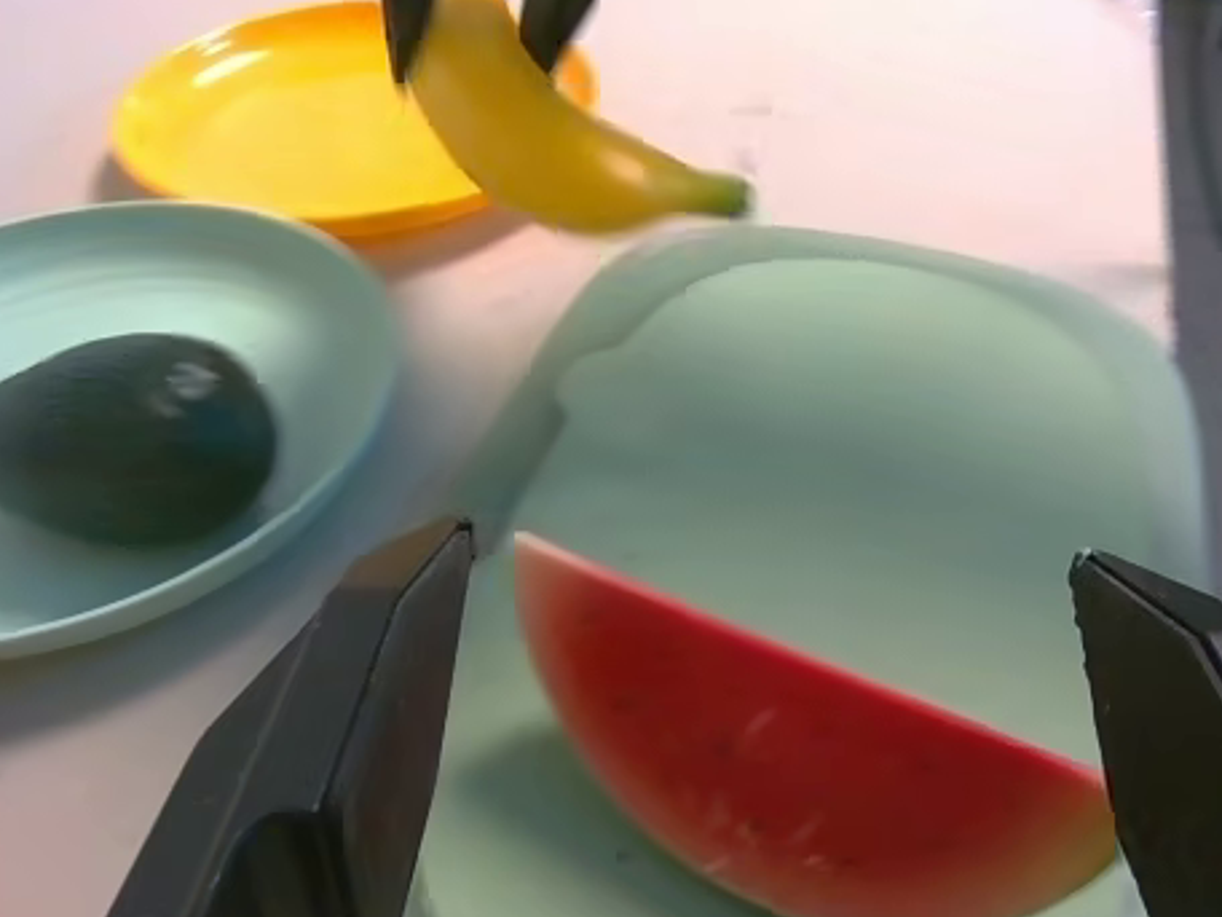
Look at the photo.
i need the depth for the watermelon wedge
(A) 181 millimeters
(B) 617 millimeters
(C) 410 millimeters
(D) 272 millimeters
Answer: A
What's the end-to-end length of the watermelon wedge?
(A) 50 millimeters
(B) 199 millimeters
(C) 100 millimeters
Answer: C
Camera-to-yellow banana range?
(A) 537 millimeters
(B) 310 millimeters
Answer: B
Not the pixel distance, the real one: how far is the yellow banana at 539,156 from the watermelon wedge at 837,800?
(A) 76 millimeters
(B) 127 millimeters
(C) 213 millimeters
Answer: C
